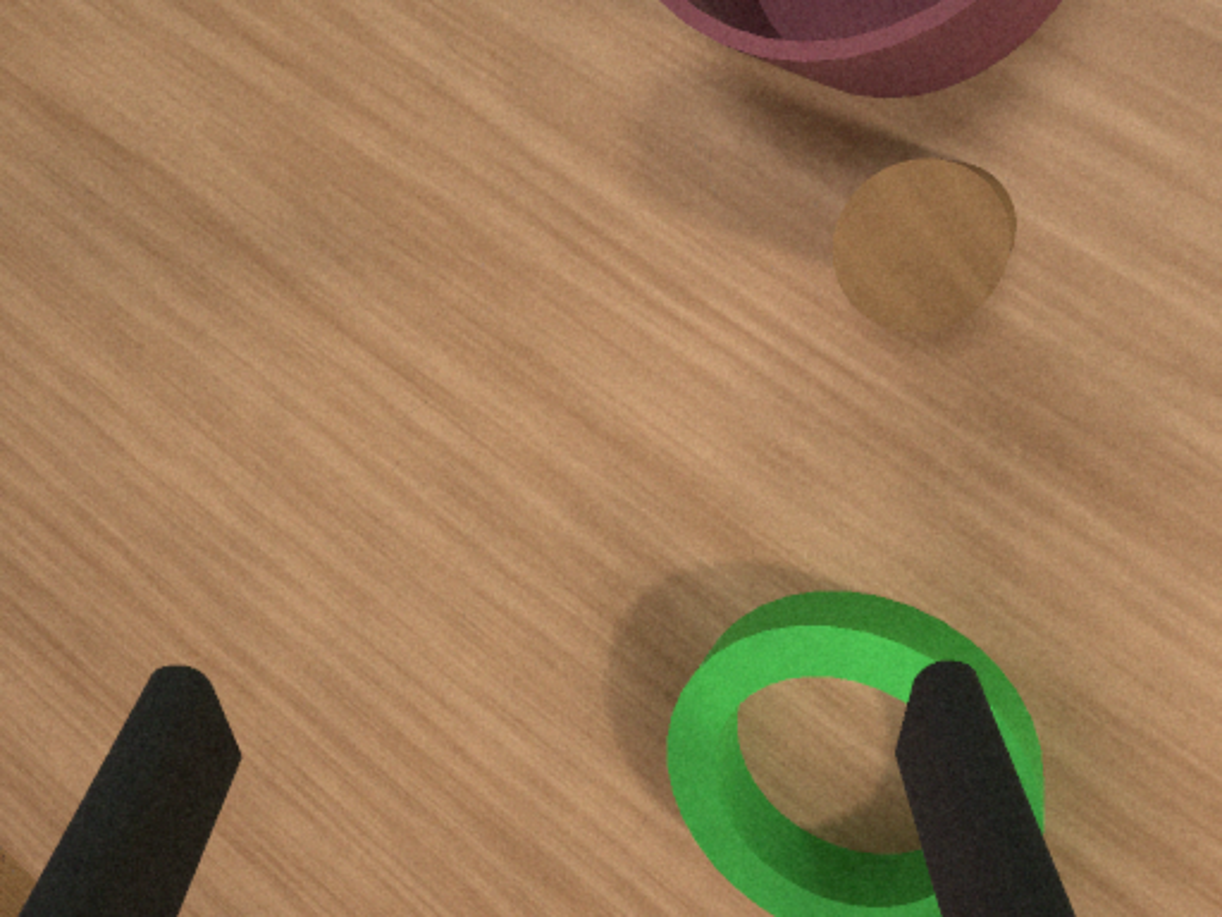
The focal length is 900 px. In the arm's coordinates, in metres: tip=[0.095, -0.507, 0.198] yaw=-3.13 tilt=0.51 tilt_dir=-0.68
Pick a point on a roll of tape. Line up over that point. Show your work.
Roll of tape: pixel (738, 803)
Going straight down, the gripper lands at: (811, 430)
Gap right in the picture ≈ -0.013 m
Gap up in the picture ≈ -0.122 m
Picture right, in the arm's axes = (cos(yaw), sin(yaw)) = (cos(-3.13), sin(-3.13)) = (-1.000, -0.012)
Picture up, in the arm's axes = (-sin(yaw), cos(yaw)) = (0.012, -1.000)
Move = gap right × picture right + gap up × picture up = -0.013 × (-1.000, -0.012) + (-0.122) × (0.012, -1.000) = (0.012, 0.122) m
New position = tip + move = (0.095, -0.507) + (0.012, 0.122) = (0.107, -0.385) m
Length of the move = √(0.012² + 0.122²) = 0.123 m
Already lined up (within 0.02 m)? 0.123 ≥ 0.02, so no
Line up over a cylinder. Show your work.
Cylinder: pixel (924, 244)
Going straight down, the gripper lands at: (811, 430)
Gap right in the picture ≈ 0.033 m
Gap up in the picture ≈ 0.057 m
Picture right, in the arm's axes = (cos(yaw), sin(yaw)) = (cos(-3.13), sin(-3.13)) = (-1.000, -0.012)
Picture up, in the arm's axes = (-sin(yaw), cos(yaw)) = (0.012, -1.000)
Move = gap right × picture right + gap up × picture up = 0.033 × (-1.000, -0.012) + 0.057 × (0.012, -1.000) = (-0.032, -0.057) m
New position = tip + move = (0.095, -0.507) + (-0.032, -0.057) = (0.063, -0.564) m
Length of the move = √((-0.032)² + (-0.057)²) = 0.065 m
Already lined up (within 0.02 m)? 0.065 ≥ 0.02, so no
